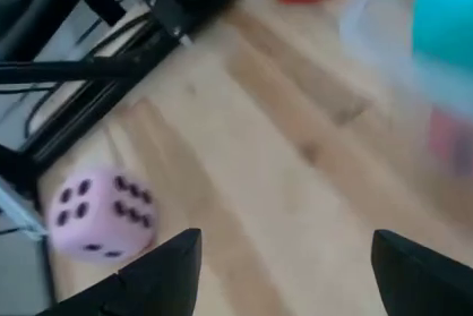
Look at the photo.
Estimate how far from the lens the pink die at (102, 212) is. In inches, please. Somewhere near 13.5 in.
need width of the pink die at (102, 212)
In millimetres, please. Somewhere near 106 mm.
